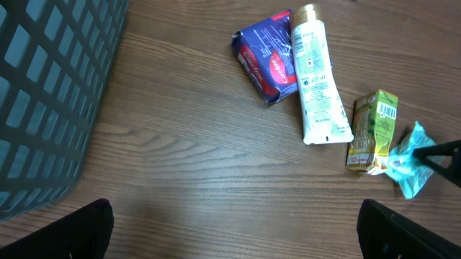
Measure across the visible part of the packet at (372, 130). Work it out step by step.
Real size ≈ 13.6 cm
Edge pixels: (366, 171), (379, 90)
Size in pixels = √((379 - 366)² + (171 - 90)²) = 82 px
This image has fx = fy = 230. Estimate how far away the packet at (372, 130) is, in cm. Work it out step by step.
Distance = focal length · real size / size in pixels = 230 · 13.6 / 82 = 38.1 cm
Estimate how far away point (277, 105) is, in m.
0.409
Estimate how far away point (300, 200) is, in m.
0.376
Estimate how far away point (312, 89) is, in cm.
35.6
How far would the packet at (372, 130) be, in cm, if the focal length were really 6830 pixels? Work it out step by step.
Distance = focal length · real size / size in pixels = 6830 · 13.6 / 82 = 1132.8 cm
